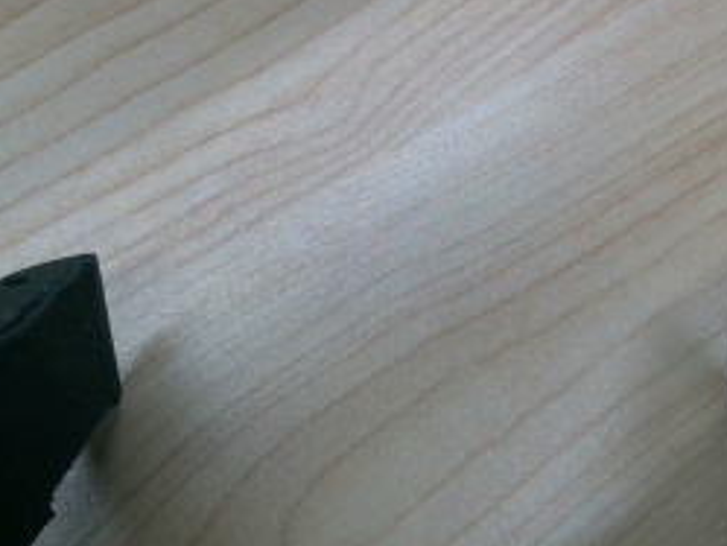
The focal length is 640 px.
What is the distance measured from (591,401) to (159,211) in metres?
0.078

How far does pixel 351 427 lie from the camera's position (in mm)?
95

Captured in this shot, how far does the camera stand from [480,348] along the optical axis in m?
0.100

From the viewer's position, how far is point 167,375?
0.325ft

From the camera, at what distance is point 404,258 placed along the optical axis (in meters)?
0.107

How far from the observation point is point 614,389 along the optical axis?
9.7cm

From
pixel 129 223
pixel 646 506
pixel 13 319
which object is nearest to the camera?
pixel 13 319

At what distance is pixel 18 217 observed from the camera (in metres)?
0.111

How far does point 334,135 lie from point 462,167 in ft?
0.079

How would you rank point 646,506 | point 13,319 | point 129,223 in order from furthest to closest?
point 129,223, point 646,506, point 13,319

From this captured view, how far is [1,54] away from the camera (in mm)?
126

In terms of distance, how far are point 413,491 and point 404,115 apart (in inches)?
2.63

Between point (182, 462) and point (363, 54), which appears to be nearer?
point (182, 462)

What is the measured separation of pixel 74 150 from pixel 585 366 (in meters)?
0.096

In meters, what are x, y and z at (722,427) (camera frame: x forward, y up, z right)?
(0.094, -0.024, 0.055)

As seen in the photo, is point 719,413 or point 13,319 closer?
point 13,319

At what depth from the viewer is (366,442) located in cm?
9.4

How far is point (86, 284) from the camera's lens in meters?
0.081

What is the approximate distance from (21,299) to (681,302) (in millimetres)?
96

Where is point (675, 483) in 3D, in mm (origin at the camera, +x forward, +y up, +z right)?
(91, -31, 46)

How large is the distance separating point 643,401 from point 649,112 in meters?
0.056

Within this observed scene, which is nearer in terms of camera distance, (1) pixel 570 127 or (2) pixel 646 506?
(2) pixel 646 506

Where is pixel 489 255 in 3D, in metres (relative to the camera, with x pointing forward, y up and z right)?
(0.107, 0.003, 0.021)
